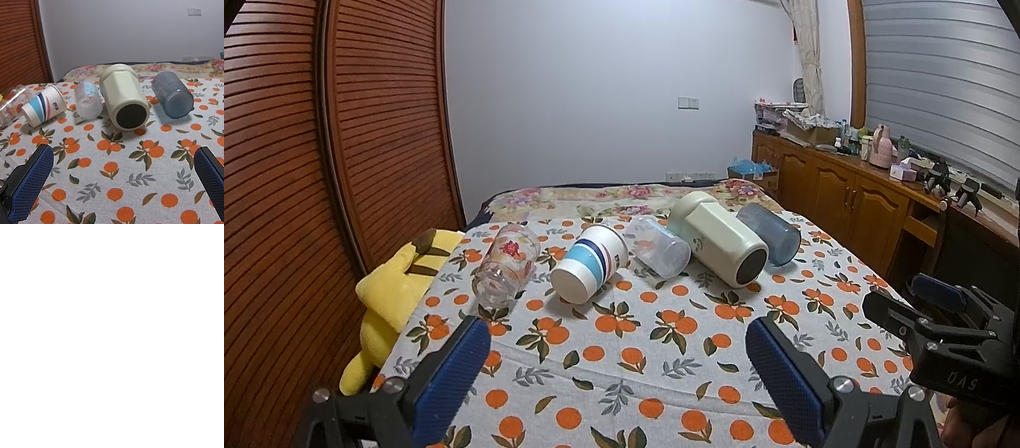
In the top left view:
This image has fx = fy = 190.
Operator: Verify: width of the blue-grey tumbler at (172, 94) > 4 centimeters?
Robot: Yes.
Operator: How far apart are the cream flask at (124, 98) and the blue-grey tumbler at (172, 94) in real space, point to point? In cm, please. Tell me briefly.
Robot: Around 9 centimeters, point to point.
Operator: Please report the distance between the lens and the blue-grey tumbler at (172, 94). In cm, please. Tell me briefly.
Robot: About 33 centimeters from the camera.
